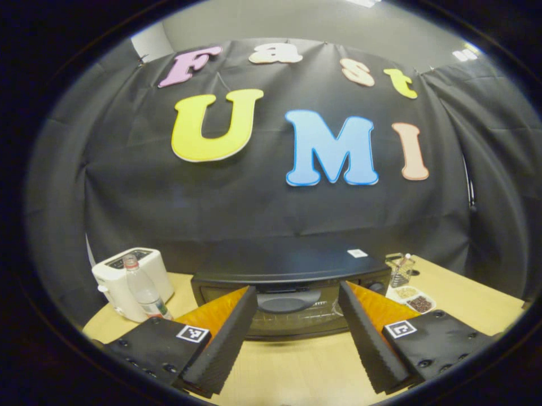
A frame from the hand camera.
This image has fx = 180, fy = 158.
Q: Please tell me the depth of the matt black oven at (291,264) as seen from the camera. Roughly is fine. Answer in a sentence.
A: Looking through the camera, the matt black oven at (291,264) is about 12 inches away.
Q: Along the viewing direction, how far away is the spot at (420,236)? Roughly is fine. Answer in a sentence.
A: Along the camera's viewing axis, the spot at (420,236) is 24 inches out.
Q: Depth to the spot at (160,170), please. Roughly is fine. Answer in a sentence.
A: The distance between the lens and the spot at (160,170) is 22 inches.
Q: the depth at the spot at (304,77)? Roughly is fine. Answer in a sentence.
A: Along the camera's viewing axis, the spot at (304,77) is 24 inches out.
Q: Can you tell how far the spot at (375,305) is from the camera? Roughly is fine. Answer in a sentence.
A: Seen from the camera, the spot at (375,305) lies at a depth of 3 inches.
Q: Camera-to-spot at (346,180) range? Roughly is fine. Answer in a sentence.
A: By my estimate, the spot at (346,180) is 24 inches from the camera.
